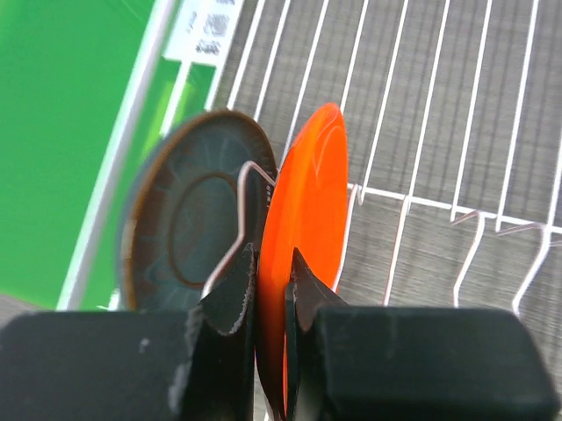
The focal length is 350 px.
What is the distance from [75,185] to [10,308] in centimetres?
11.1

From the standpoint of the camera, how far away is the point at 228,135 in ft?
0.637

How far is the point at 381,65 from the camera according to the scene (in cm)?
27.2

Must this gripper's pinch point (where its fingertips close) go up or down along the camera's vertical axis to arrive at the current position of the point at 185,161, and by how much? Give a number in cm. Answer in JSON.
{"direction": "up", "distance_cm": 4.4}

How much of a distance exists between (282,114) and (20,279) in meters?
0.251

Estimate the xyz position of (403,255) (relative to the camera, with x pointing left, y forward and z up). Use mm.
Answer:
(-88, 250, -31)

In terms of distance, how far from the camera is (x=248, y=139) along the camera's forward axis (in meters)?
0.208

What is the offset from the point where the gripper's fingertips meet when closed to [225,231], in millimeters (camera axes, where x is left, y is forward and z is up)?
(31, 60, 6)

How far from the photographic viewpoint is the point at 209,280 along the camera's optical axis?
0.667 feet

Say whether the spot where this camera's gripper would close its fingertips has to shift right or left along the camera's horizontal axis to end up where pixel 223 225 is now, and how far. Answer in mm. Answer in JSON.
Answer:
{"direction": "left", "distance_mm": 32}

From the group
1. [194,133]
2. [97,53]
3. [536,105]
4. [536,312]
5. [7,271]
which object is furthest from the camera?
[97,53]

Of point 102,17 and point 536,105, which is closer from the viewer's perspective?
point 536,105

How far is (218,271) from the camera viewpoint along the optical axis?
20.7 centimetres

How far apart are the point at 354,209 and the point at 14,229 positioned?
0.280 meters

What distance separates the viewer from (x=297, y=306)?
84 mm

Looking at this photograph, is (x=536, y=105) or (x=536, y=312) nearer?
(x=536, y=312)

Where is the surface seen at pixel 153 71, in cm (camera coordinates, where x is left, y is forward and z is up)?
(10.8, 28.8, 11.9)

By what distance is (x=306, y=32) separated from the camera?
283 millimetres

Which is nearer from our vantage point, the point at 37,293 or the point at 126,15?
the point at 37,293

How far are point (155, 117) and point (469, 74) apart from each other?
0.251 meters

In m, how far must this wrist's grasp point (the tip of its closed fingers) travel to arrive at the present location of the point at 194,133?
0.071

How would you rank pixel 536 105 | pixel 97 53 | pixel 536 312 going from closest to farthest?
pixel 536 312
pixel 536 105
pixel 97 53

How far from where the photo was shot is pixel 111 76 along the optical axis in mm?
295

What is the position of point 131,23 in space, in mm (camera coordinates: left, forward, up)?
(133, 301, 167)

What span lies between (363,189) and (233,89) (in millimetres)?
133

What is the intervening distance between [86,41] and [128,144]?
0.111m

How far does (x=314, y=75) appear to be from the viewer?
27.7 cm
